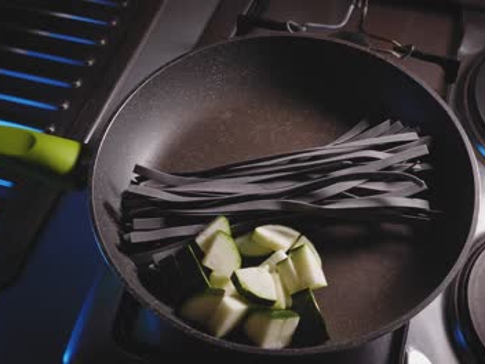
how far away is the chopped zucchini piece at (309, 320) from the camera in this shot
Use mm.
I'd estimate 645 mm.

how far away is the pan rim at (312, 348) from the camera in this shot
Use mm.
I'd estimate 612 mm.

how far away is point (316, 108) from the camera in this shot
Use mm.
I'd estimate 808 mm.

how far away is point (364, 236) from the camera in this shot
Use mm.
I'd estimate 725 mm.

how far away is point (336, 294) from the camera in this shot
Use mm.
I'd estimate 701 mm.

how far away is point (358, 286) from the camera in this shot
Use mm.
I'd estimate 706 mm.

